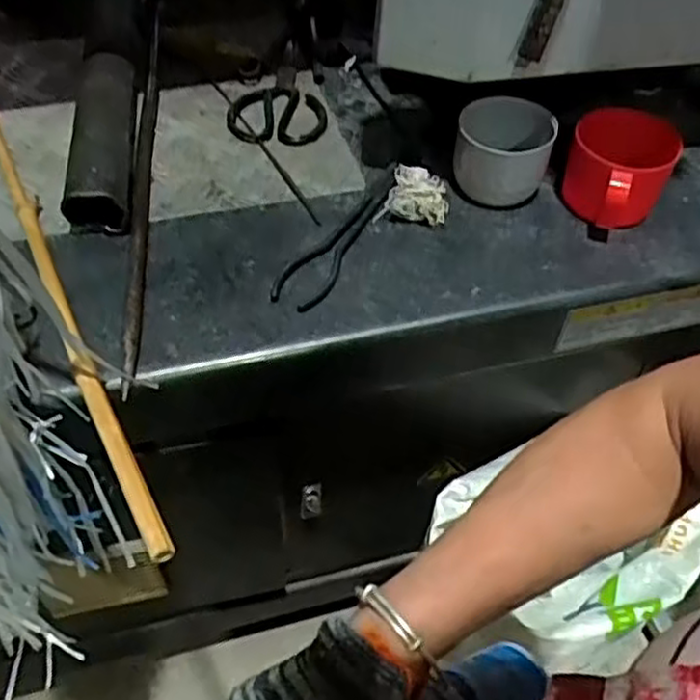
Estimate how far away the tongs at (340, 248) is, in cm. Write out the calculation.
Edge pixels: (394, 178), (271, 302)
Physical size ≈ 18.6 cm
Apparent size = sqrt((394 - 271)^2 + (302 - 178)^2) = 175 px
Focal length ≈ 730 px
Distance = focal length * physical size / apparent size = 730 * 18.6 / 175 = 77.6 cm
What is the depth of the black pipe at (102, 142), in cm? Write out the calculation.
Edge pixels: (106, 52), (94, 229)
Physical size ≈ 20.0 cm
Apparent size = sqrt((106 - 94)^2 + (229 - 52)^2) = 177 px
Distance = focal length * physical size / apparent size = 730 * 20.0 / 177 = 82.5 cm
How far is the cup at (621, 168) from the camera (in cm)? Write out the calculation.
Edge pixels: (621, 107), (621, 229)
Physical size ≈ 13.0 cm
Apparent size = 229 - 107 = 122 px
Distance = focal length * physical size / apparent size = 730 * 13.0 / 122 = 77.8 cm
